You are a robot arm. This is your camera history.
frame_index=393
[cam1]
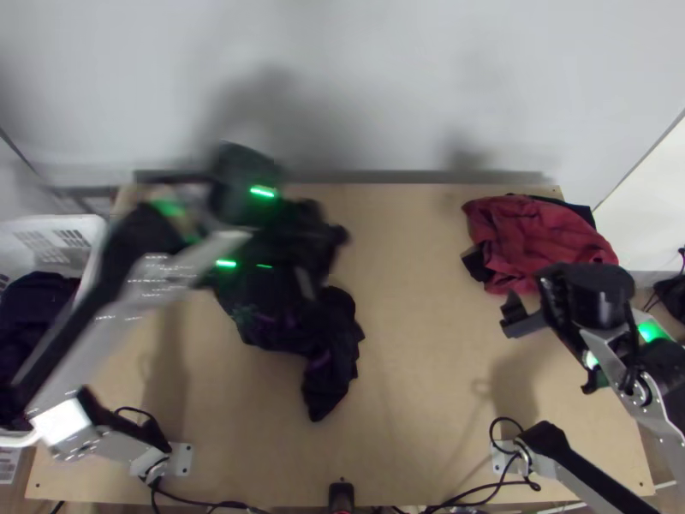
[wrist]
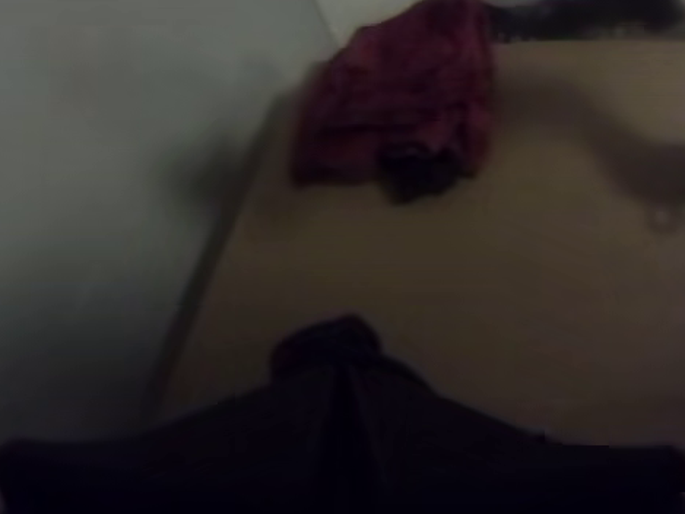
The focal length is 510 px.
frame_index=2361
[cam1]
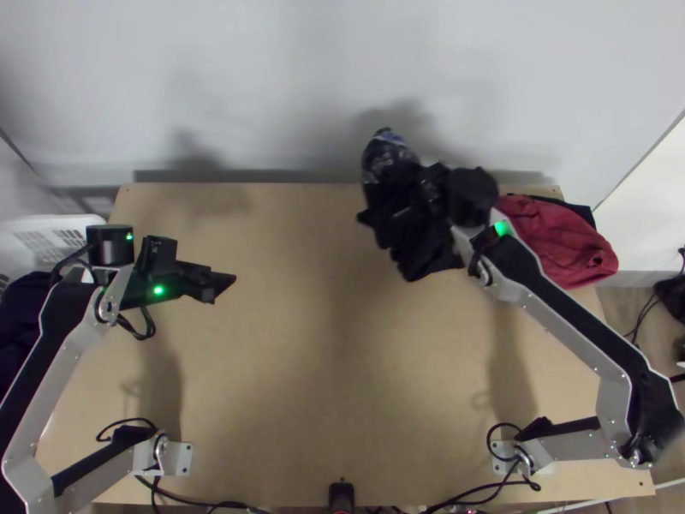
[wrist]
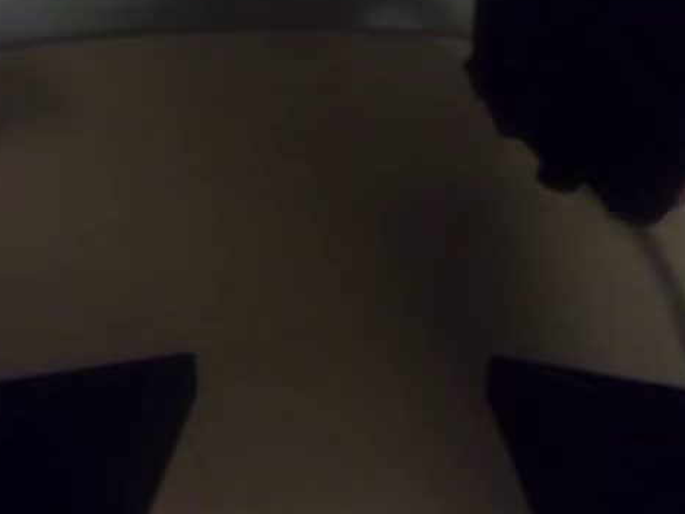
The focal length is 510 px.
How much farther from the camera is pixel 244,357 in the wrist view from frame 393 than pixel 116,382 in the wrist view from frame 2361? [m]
0.502 metres
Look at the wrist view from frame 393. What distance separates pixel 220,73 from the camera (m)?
0.814 metres
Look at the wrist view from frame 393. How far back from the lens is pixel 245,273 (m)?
0.644 metres
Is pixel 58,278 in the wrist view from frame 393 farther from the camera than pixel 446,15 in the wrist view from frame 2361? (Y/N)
N
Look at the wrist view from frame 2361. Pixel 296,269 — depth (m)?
0.357 metres
